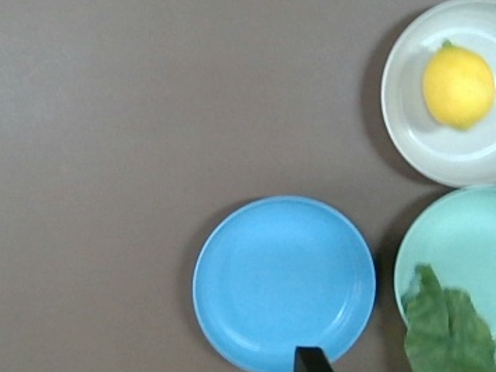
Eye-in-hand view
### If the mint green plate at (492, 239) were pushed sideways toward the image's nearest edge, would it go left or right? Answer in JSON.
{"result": "right"}

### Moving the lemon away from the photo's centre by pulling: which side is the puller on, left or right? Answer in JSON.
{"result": "right"}

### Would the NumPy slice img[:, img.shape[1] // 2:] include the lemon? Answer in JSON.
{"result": "yes"}

